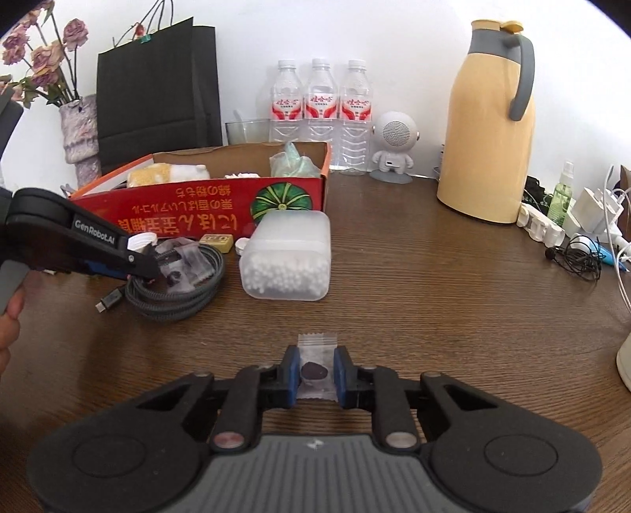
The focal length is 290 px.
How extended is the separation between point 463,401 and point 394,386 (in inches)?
0.87

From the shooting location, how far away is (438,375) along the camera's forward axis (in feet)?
0.285

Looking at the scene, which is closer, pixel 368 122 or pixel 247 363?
pixel 247 363

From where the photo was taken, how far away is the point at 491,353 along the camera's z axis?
17.5cm

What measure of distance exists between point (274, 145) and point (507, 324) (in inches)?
16.03

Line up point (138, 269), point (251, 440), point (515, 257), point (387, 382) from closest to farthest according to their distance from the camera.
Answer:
point (251, 440) → point (387, 382) → point (138, 269) → point (515, 257)

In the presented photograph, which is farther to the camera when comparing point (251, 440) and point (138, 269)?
point (138, 269)

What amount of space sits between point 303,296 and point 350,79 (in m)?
0.434

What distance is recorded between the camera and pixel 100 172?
19.50 inches

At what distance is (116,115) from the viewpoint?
0.401 m

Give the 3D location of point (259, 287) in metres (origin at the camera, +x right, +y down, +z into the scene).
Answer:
(-0.043, 0.002, 0.215)

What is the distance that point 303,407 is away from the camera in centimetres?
13.9

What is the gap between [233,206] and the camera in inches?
10.50

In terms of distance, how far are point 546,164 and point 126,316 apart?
80.3cm

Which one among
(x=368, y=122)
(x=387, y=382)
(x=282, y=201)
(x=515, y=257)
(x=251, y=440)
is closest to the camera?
(x=251, y=440)

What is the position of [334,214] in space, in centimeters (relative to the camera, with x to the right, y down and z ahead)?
(2.2, -8.6, 35.7)

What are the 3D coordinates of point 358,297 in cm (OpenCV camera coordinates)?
(3.2, 1.0, 22.5)

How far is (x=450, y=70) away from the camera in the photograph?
414 millimetres

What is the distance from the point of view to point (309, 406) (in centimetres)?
13.9

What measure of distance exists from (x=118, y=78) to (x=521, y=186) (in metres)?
0.727

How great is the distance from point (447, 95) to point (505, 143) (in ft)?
0.775

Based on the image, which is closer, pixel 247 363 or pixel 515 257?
pixel 247 363

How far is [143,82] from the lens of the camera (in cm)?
36.9
